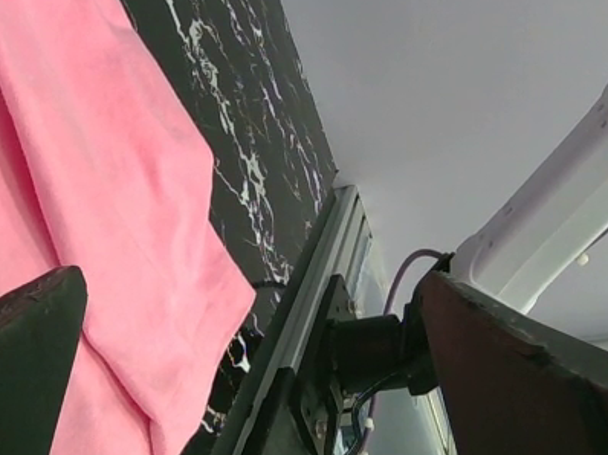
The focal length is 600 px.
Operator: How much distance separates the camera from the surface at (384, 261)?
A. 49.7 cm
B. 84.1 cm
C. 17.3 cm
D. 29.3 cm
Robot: B
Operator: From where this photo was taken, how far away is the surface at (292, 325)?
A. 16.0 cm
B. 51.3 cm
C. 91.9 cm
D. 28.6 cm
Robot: B
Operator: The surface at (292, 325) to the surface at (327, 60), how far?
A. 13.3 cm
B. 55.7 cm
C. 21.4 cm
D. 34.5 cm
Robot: D
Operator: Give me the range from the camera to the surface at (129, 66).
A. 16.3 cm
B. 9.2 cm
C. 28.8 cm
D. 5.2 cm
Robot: C
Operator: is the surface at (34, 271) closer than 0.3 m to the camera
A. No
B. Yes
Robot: B
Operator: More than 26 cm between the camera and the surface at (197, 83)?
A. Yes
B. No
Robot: A
